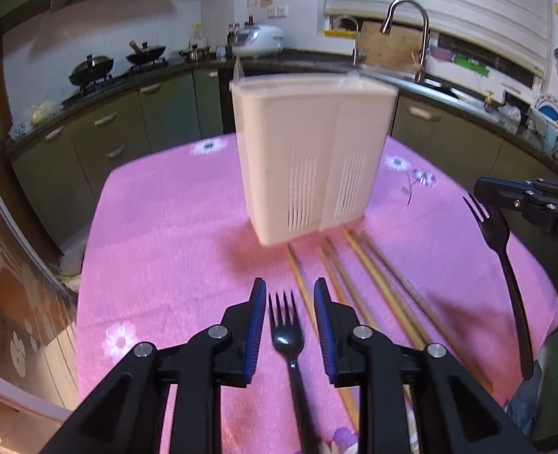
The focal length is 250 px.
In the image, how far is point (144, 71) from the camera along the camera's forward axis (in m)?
1.195

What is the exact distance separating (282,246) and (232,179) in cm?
15.1

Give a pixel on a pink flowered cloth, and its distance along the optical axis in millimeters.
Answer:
(163,252), 252 millimeters

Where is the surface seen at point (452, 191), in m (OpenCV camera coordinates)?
(0.290, -0.060, 0.336)

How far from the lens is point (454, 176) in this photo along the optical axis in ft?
2.318

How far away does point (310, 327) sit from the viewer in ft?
0.631

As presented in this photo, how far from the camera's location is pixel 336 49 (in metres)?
1.198

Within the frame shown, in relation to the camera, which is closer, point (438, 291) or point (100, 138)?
point (438, 291)

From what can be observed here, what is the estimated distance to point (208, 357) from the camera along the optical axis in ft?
0.216

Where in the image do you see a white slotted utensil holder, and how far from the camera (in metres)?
(291,151), 0.187 metres

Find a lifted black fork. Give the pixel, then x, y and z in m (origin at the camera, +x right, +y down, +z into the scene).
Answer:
[498, 239], at (0.167, 0.010, 0.131)

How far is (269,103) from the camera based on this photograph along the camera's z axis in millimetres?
152

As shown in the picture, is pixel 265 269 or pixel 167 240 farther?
pixel 167 240

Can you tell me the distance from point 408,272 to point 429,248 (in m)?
0.052

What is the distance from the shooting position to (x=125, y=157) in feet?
4.124

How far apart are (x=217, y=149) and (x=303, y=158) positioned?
28.3 cm

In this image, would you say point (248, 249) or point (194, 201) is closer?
point (248, 249)

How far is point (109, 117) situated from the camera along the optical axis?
1.040 meters

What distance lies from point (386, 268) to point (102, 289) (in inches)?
12.03

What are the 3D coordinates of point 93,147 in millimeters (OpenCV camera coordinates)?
(-1057, -444, 1049)
